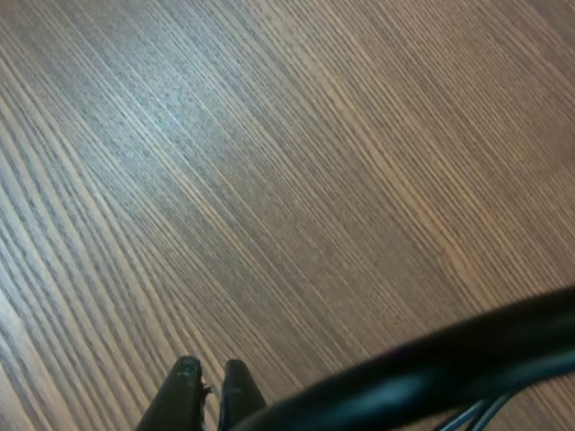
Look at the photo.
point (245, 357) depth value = 248 mm
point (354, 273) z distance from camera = 259 mm
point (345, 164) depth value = 264 mm
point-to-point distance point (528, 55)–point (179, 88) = 188 mm
